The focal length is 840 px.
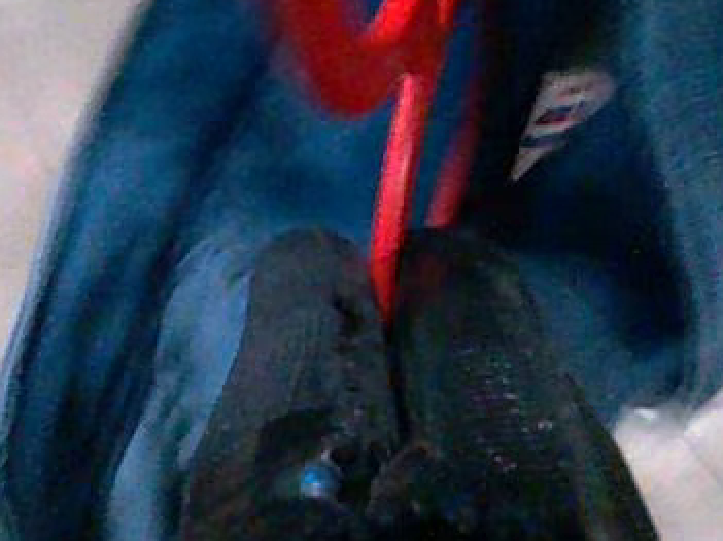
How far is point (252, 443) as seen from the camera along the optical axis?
63 millimetres

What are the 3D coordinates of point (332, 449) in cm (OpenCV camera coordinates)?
(-0.2, 1.3, 6.1)

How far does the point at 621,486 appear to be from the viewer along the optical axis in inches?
2.50

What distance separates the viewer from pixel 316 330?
72 millimetres

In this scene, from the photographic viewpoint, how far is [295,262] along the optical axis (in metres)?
0.083

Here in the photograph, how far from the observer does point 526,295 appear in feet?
0.259

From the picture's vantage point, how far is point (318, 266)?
82 millimetres

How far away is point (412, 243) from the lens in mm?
88

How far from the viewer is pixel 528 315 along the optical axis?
75 millimetres

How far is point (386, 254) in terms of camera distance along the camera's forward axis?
88 mm

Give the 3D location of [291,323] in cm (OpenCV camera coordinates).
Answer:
(-0.6, 0.5, 7.3)

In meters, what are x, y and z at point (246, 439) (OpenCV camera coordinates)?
(-0.009, 0.013, 0.063)
